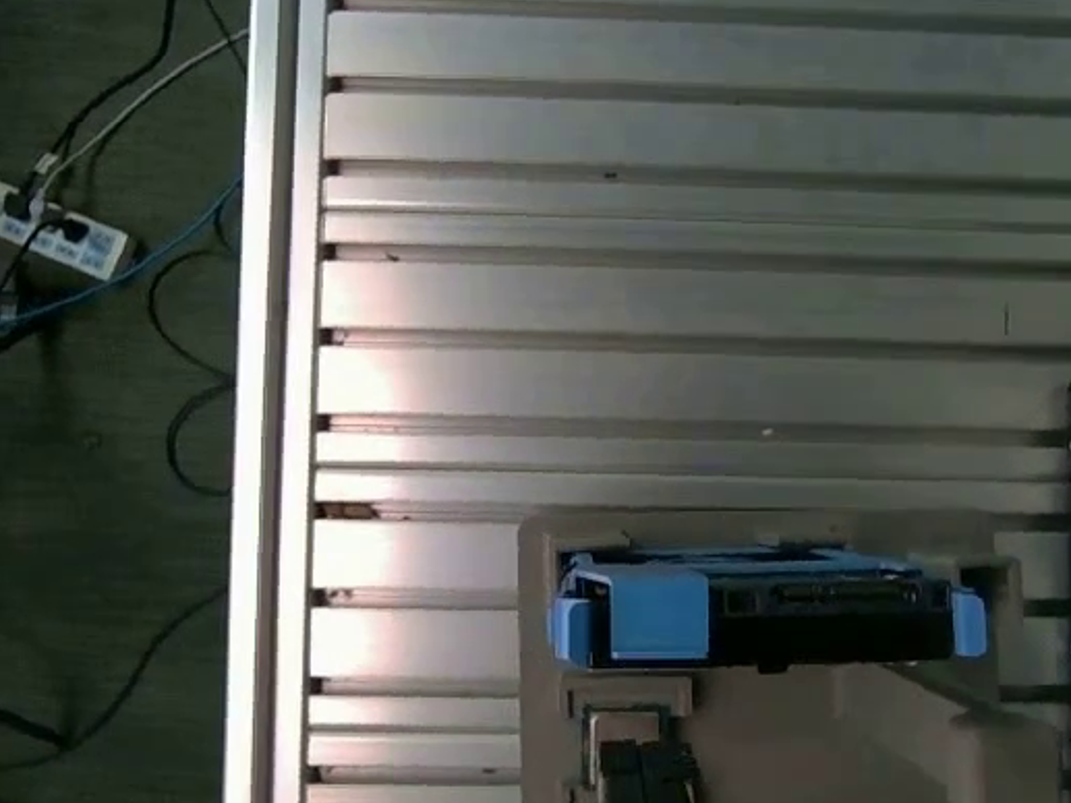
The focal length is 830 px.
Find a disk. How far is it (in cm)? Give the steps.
Location: (759, 603)
Edges: (554, 610), (987, 610)
Size in pixels = 987 - 554 = 433 px
True size: about 11.3 cm
Depth = focal length * true size / size in pixels = 830 * 11.3 / 433 = 21.7 cm
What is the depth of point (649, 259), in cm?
39.0
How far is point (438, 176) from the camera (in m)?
0.39
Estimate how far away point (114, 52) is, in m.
1.24
